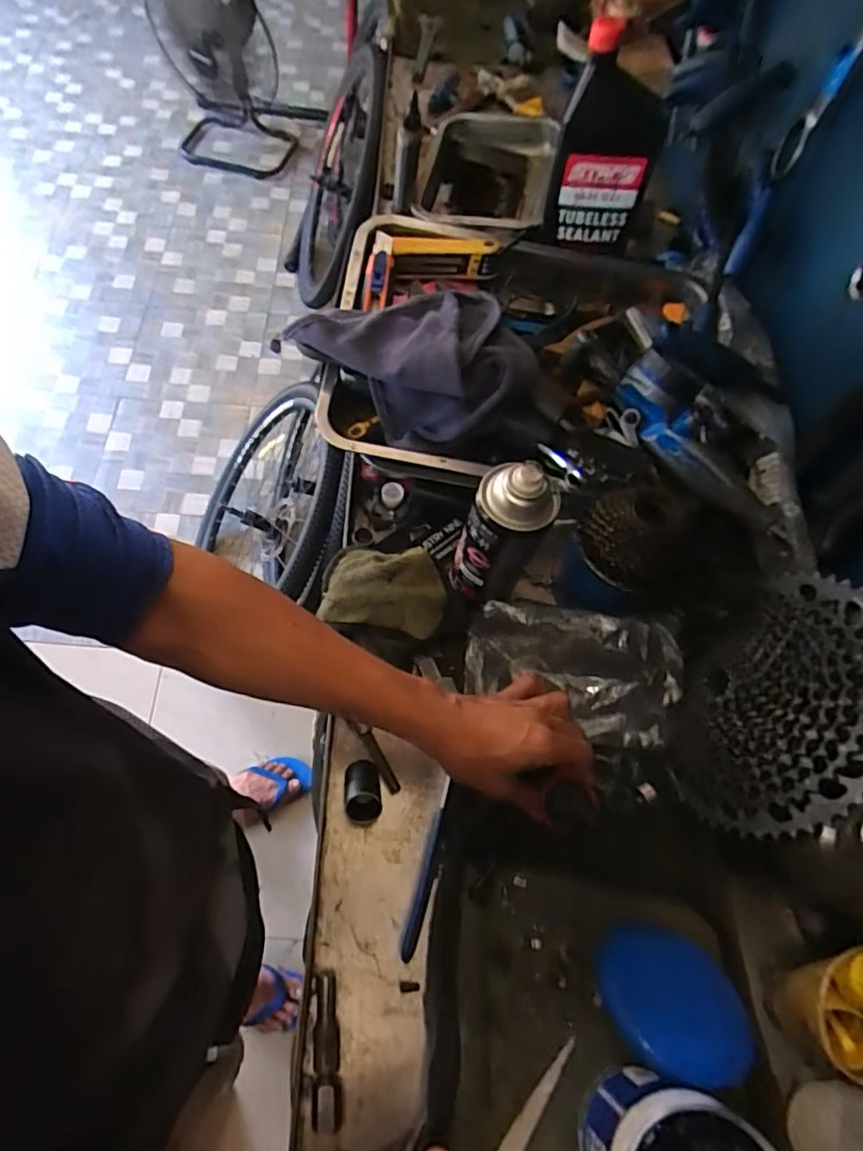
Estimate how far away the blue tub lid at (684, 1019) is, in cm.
44.5
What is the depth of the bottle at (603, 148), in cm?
66.0
